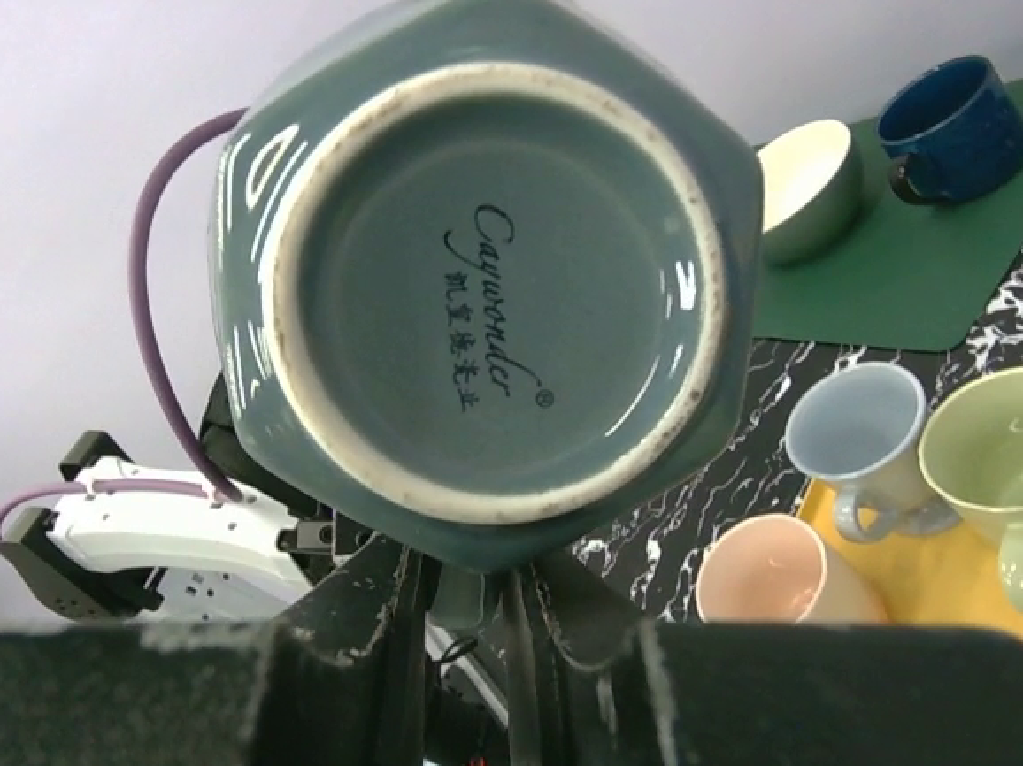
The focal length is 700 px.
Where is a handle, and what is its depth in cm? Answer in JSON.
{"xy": [850, 501], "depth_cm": 40.3}
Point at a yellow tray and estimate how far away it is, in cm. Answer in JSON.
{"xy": [937, 581], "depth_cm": 42.2}
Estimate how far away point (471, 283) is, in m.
0.08
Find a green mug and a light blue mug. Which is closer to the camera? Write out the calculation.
Green mug: pixel (979, 437), depth ≈ 39.4 cm
Light blue mug: pixel (489, 230), depth ≈ 7.9 cm
Comparison: 7.9 < 39.4
Answer: light blue mug
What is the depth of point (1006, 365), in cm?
47.3
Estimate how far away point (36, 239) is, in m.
0.74
